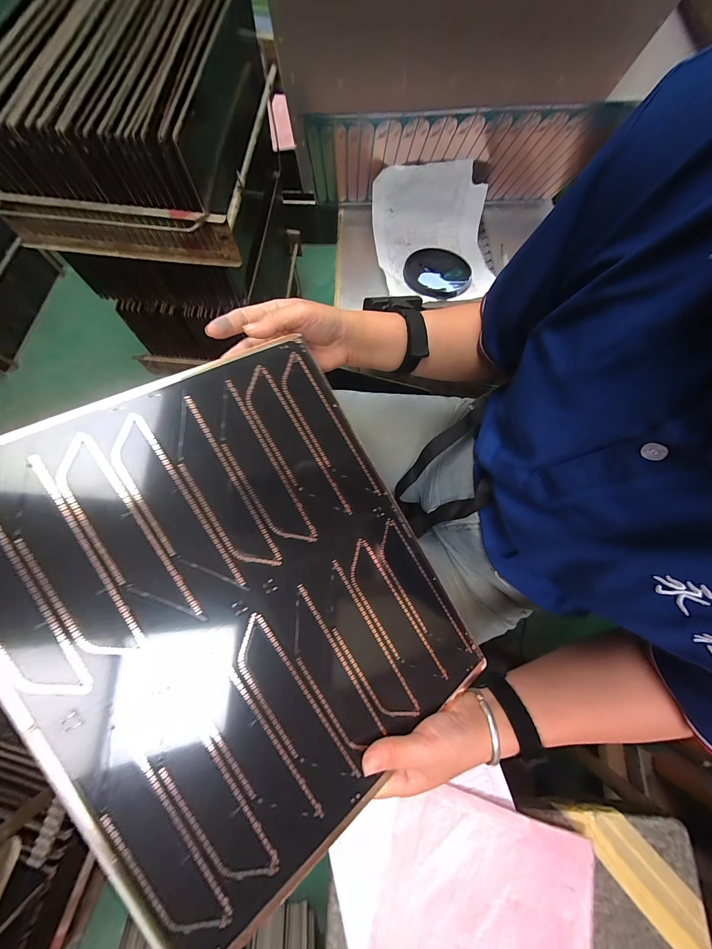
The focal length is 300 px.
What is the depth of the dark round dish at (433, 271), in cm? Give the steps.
Edges: (402, 273), (471, 273)
Actual span ≈ 12.8 cm
Span in the image = 471 - 402 = 69 px
Depth = focal length * actual span / span in the image = 300 * 12.8 / 69 = 55.7 cm
